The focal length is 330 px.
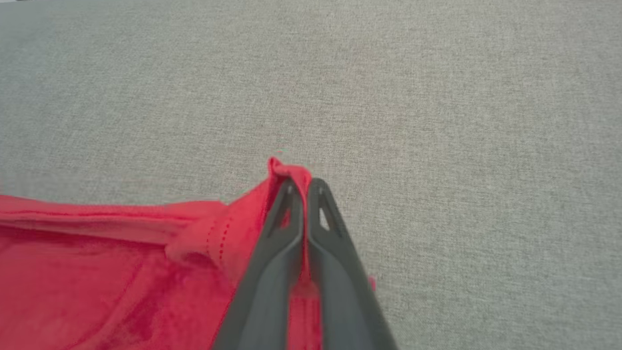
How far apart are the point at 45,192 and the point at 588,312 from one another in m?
0.33

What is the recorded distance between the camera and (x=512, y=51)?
0.23 meters

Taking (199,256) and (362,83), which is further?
(362,83)

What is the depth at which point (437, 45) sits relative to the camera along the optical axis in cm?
23.9

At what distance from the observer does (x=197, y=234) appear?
0.17 m

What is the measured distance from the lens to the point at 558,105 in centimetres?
20.8

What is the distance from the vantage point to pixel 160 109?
0.767ft

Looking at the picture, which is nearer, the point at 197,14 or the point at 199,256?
the point at 199,256

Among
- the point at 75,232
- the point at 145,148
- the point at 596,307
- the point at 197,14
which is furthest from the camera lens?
the point at 197,14

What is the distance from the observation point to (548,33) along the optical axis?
0.23m

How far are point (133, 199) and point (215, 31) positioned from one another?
0.515 ft

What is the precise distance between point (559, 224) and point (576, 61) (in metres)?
0.12

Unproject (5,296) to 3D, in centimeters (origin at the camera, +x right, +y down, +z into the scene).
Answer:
(-18.5, 7.4, 18.5)

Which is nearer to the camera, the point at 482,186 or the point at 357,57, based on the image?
the point at 482,186

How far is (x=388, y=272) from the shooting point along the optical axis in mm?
176

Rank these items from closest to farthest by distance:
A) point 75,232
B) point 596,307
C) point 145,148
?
point 596,307 < point 75,232 < point 145,148

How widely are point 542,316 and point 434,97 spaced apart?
0.439 feet

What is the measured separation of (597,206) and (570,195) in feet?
0.05

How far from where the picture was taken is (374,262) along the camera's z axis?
0.585 feet

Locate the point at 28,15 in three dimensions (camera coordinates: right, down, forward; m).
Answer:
(-0.320, -0.181, 0.334)

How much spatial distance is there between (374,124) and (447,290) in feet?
0.34

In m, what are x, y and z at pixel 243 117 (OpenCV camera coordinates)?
(-0.047, -0.039, 0.222)

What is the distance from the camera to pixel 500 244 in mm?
177
